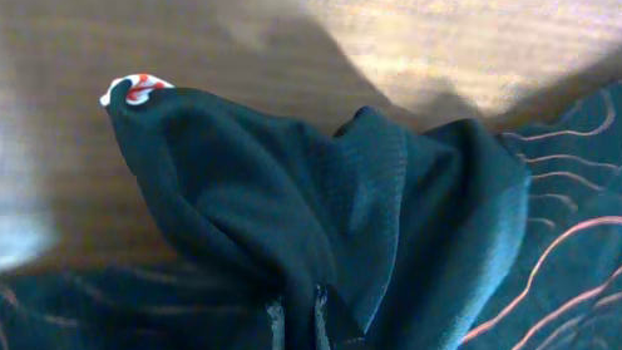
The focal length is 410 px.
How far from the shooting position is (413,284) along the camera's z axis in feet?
0.488

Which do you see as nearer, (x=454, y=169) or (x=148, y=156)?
(x=148, y=156)

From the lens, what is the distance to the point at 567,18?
0.199 meters

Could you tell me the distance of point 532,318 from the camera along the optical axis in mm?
217

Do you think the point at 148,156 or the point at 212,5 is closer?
the point at 148,156

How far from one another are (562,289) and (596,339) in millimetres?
50

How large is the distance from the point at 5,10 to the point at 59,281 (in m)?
0.082

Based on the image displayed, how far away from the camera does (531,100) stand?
197mm

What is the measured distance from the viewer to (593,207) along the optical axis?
22.3 centimetres

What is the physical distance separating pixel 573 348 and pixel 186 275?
22.4 cm

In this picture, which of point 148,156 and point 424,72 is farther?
point 424,72

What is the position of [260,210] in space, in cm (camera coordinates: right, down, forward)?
(-1.4, 1.0, 11.3)

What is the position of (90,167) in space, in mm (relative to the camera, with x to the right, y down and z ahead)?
(-70, -2, 126)

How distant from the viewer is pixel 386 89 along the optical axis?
0.539 feet

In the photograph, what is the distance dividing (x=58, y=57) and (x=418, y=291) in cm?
14.0

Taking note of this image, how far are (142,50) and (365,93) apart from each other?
8.3 centimetres

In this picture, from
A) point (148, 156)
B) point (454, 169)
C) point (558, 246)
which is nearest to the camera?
point (148, 156)

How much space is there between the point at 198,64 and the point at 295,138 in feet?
0.136

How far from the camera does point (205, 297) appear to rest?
0.139 metres

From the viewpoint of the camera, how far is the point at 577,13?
0.201 meters

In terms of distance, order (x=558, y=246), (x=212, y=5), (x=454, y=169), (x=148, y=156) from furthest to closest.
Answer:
1. (x=558, y=246)
2. (x=454, y=169)
3. (x=212, y=5)
4. (x=148, y=156)

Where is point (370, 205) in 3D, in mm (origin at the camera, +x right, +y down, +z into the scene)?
(20, 10, 136)

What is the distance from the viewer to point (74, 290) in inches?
4.96
